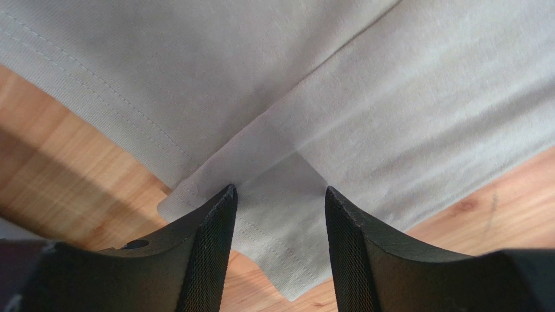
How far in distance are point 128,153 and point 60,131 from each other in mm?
30

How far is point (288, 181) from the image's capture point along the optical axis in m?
0.15

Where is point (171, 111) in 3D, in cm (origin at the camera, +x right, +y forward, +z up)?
(-5.0, 12.8, 2.2)

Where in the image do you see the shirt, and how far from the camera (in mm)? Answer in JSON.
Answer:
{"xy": [286, 214], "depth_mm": 164}

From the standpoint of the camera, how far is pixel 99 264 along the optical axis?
42 millimetres

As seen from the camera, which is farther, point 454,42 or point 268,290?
point 268,290

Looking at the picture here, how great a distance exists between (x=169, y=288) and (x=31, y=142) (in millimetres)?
124

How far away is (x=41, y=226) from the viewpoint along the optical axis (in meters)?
0.16

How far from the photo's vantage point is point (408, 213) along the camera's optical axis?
167 mm

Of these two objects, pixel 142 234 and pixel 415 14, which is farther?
pixel 142 234

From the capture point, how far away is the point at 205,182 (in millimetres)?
147

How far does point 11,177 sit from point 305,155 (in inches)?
5.93

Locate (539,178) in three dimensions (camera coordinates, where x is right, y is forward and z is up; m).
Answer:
(0.148, 0.160, -0.011)

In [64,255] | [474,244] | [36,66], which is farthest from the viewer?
[474,244]

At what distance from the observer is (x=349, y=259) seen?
3.71 inches

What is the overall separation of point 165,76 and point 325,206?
0.10m

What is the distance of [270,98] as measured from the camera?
0.13m

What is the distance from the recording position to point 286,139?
136mm
